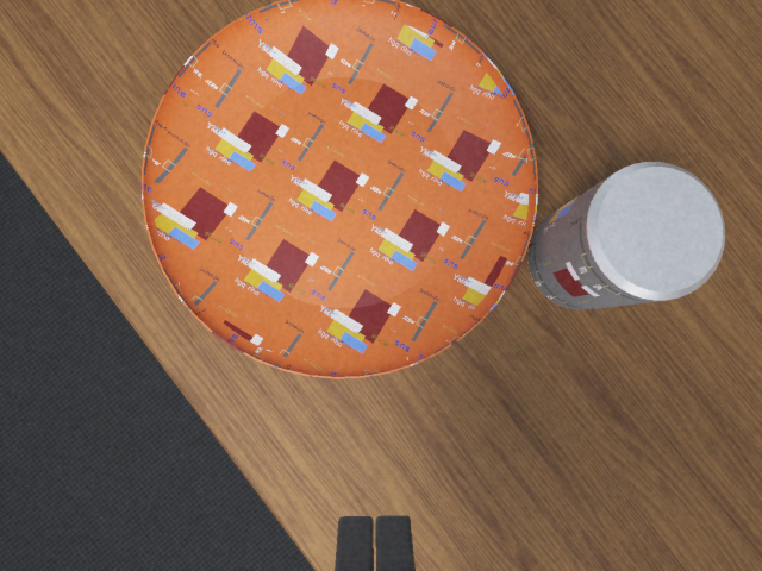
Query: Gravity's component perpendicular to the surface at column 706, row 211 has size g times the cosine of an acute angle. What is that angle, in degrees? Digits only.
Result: 0
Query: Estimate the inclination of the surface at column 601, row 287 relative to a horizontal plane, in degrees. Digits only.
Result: 90
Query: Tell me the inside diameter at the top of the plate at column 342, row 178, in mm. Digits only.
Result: 258
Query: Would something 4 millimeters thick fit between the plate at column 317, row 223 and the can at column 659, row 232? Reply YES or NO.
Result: YES.
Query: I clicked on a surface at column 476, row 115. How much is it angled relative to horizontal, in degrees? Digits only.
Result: 23
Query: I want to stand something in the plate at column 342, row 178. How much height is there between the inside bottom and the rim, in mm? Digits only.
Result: 29
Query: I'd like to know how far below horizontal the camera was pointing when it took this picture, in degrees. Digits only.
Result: 84
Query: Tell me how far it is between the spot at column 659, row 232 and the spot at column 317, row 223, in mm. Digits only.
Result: 215
